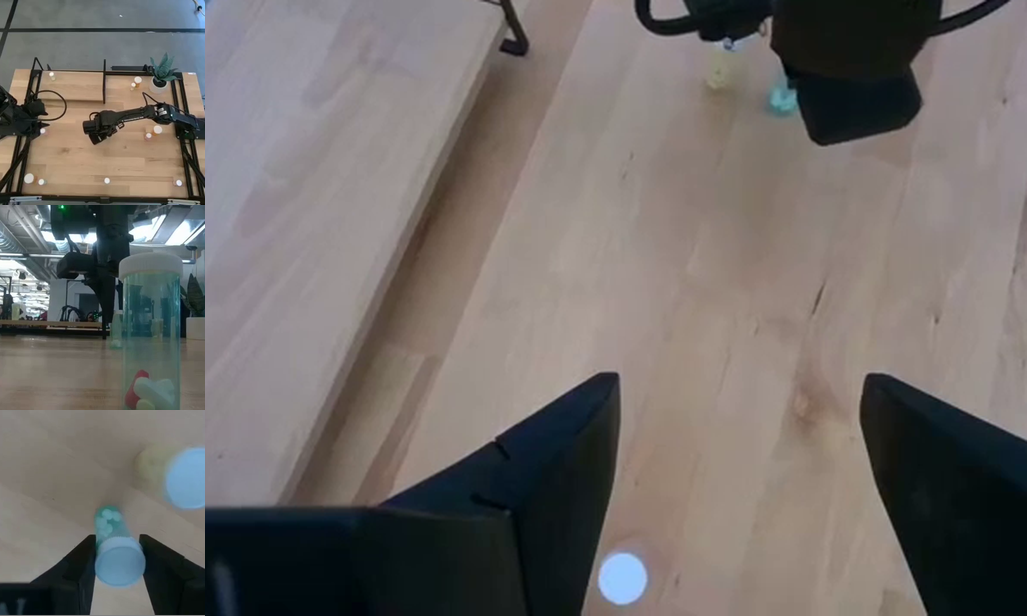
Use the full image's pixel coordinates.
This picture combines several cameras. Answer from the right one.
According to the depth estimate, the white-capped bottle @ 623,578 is 30.4 cm from the camera.
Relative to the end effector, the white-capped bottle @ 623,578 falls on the left.
